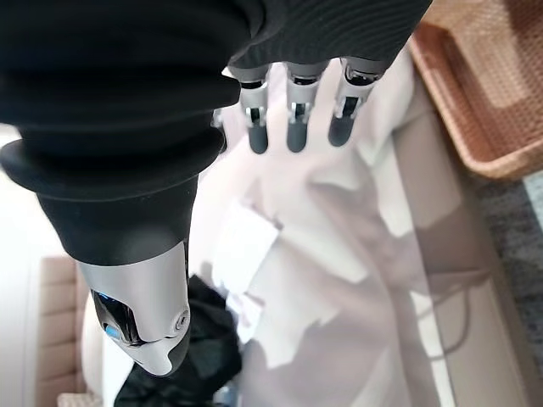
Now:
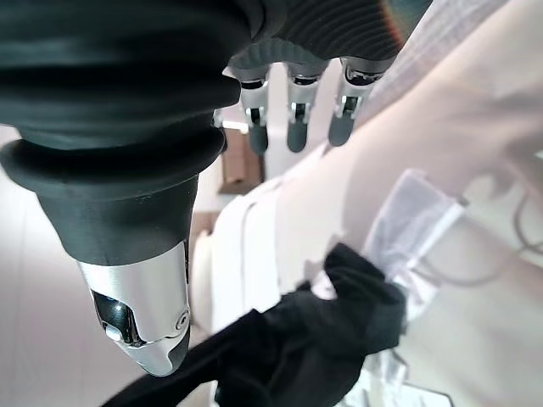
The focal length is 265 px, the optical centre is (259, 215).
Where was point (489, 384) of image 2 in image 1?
[310, 390]
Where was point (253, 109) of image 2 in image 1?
on the gripper
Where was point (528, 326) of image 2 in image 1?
[334, 326]
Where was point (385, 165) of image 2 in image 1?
[224, 191]
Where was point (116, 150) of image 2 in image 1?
on the gripper
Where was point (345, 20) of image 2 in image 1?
on the gripper
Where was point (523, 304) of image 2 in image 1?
[329, 307]
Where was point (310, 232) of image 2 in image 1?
hidden
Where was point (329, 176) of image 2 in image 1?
hidden
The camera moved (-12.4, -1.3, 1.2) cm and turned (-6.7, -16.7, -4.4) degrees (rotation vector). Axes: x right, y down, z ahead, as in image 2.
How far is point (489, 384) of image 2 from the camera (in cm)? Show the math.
In image 1: (310, 390)
Lens distortion: small
Corrected for the turn = (310, 390) rotated by (6.7, 16.7, 4.4) degrees = (377, 369)
Shift in x = 377 - 489 = -112 px
Pixels from centre = 377 - 259 = 118 px
Depth = (focal length × move right - pixels from centre × move ahead) / shift = (265 × (-12.4) - 118 × 1.2) / (-112) = (-3286 - 141.6) / (-112) = -3427.6 / (-112) = 30.6 cm
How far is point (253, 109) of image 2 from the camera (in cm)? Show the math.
In image 1: it moves with the camera, so can't triangulate
Estimated depth ≈ 15.5 cm
